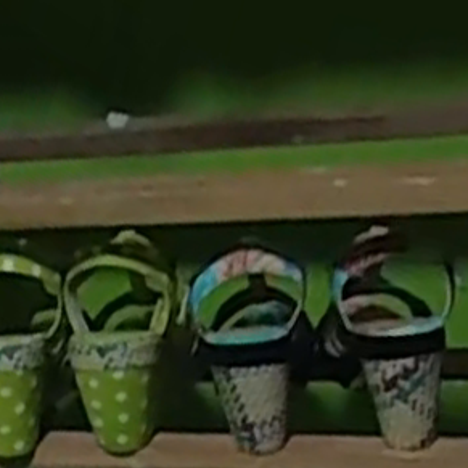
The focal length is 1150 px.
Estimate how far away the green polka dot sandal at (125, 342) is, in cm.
81.7
